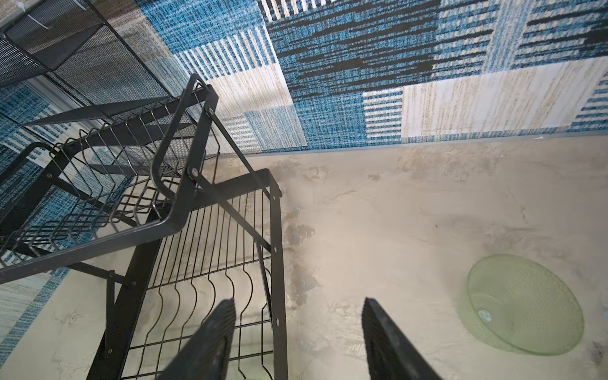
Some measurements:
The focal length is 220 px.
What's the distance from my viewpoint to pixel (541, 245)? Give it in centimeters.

30

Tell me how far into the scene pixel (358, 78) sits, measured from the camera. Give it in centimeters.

40

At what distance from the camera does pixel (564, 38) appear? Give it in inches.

12

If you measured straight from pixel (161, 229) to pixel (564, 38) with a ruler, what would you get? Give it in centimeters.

52

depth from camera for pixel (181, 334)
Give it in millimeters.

358

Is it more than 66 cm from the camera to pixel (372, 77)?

no

